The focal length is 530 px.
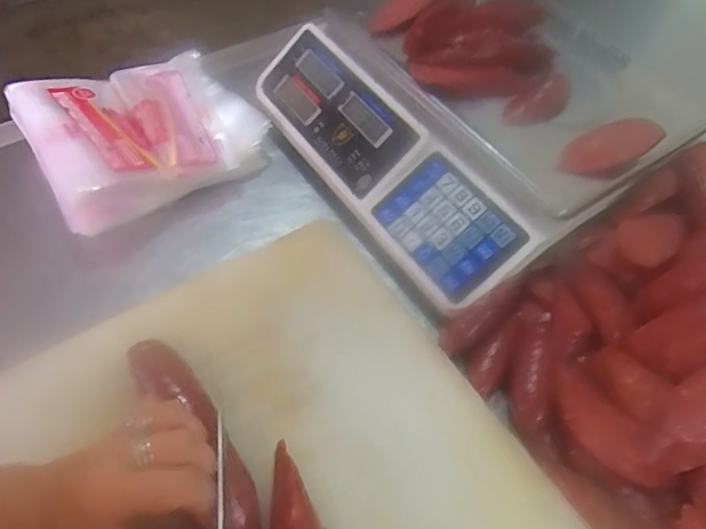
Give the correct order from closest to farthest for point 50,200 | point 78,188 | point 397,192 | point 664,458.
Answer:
point 664,458, point 78,188, point 397,192, point 50,200

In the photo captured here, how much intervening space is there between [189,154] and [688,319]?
0.424m

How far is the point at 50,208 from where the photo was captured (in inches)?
21.08

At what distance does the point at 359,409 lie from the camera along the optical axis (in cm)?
37.7

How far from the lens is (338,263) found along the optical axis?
1.460 feet

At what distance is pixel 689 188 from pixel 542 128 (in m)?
0.128

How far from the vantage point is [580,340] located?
399mm

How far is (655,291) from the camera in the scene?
15.25 inches

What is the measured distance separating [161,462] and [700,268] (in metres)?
0.375

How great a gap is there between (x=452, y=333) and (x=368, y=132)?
202 mm

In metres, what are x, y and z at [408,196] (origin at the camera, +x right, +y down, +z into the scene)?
(0.049, -0.060, 0.463)

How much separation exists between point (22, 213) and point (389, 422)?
1.384ft

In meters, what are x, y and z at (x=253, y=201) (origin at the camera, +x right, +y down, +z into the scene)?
(-0.096, -0.061, 0.513)

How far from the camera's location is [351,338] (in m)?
0.411

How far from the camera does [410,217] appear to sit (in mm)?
455

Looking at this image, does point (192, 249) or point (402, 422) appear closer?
point (402, 422)

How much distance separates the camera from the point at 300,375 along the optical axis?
0.391 m

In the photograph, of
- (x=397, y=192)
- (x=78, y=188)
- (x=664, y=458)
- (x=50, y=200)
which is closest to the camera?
(x=664, y=458)

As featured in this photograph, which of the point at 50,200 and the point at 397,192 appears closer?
the point at 397,192

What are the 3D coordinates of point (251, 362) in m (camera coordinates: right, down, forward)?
(-0.075, 0.073, 0.391)

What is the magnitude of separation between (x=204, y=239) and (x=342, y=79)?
20.1cm

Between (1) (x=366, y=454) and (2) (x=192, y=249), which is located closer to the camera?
(1) (x=366, y=454)

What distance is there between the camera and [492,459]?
0.364 metres
